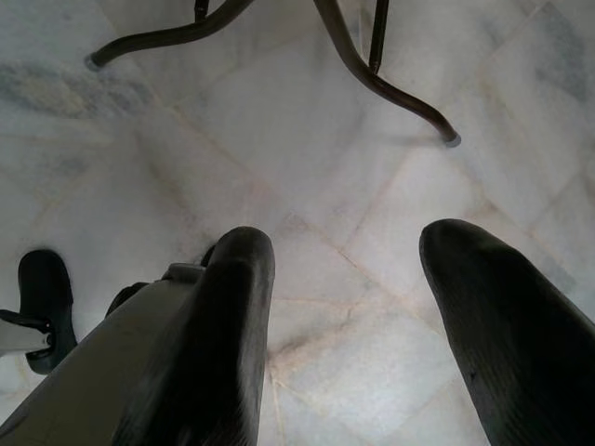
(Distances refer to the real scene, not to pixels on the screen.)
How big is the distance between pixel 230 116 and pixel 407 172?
0.328 meters

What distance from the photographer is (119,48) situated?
1.923ft

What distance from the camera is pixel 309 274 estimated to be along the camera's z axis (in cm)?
65.3

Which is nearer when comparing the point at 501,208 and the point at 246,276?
the point at 246,276

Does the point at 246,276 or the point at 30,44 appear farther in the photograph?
the point at 30,44

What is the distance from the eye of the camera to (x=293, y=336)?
0.650 m

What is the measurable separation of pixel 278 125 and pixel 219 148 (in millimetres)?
107

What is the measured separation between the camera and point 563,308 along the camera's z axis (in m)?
0.065

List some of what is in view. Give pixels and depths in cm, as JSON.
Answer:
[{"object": "tiled floor", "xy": [278, 139], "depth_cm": 64.1}]

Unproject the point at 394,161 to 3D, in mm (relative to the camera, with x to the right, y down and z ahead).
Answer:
(167, -105, 671)

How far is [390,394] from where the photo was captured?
66.6 cm

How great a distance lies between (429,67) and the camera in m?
0.680

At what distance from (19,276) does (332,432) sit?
1.882 feet

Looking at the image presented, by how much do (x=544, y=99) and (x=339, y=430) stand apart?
72.2cm

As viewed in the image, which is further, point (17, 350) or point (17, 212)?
point (17, 212)

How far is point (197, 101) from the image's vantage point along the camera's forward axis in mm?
623

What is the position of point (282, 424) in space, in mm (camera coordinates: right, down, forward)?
(-34, 355, 645)

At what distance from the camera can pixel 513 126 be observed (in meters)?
0.703
